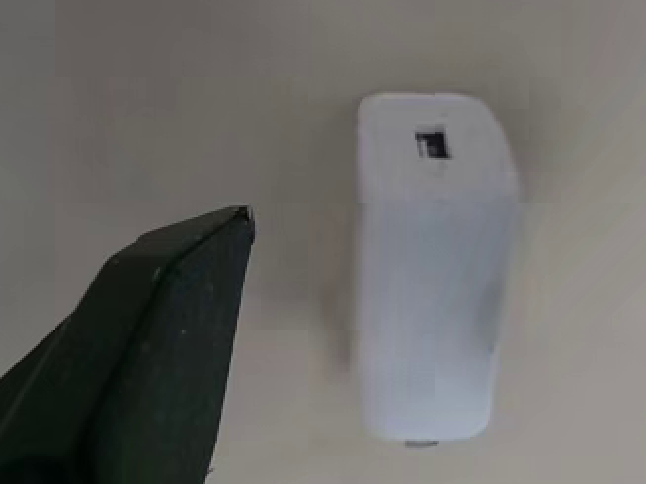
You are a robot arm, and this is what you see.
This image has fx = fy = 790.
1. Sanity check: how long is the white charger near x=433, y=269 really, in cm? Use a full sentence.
The actual length of the white charger near x=433, y=269 is close to 5.6 centimeters.
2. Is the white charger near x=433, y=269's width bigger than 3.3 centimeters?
nope
